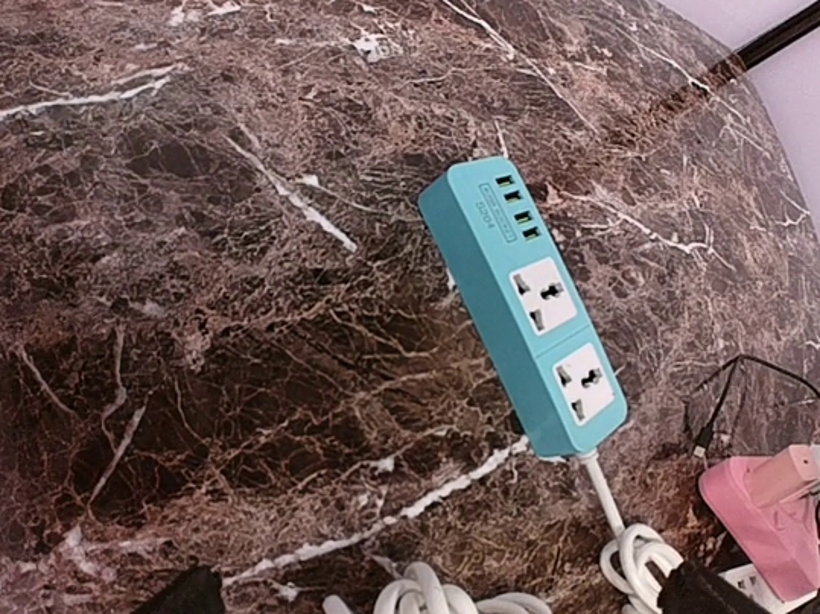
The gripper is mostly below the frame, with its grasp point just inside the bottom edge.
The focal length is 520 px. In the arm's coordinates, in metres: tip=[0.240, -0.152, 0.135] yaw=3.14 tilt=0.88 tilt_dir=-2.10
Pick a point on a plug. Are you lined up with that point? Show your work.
Plug: at (479, 213)
Spot straight below the gripper: (288, 541)
Error right in the picture ≈ 0.077 m
Error up in the picture ≈ 0.153 m
Picture right, in the arm's axes = (cos(yaw), sin(yaw)) = (cos(3.14), sin(3.14)) = (-1.000, 0.002)
Picture up, in the arm's axes = (-sin(yaw), cos(yaw)) = (-0.002, -1.000)
Move = error right × picture right + error up × picture up = 0.077 × (-1.000, 0.002) + 0.153 × (-0.002, -1.000) = (-0.077, -0.153) m
Target = tip + move = (0.240, -0.152) + (-0.077, -0.153) = (0.163, -0.305) m
Distance to move = √((-0.077)² + (-0.153)²) = 0.171 m
Lined up (within 0.02 m)? 0.171 ≥ 0.02, so no
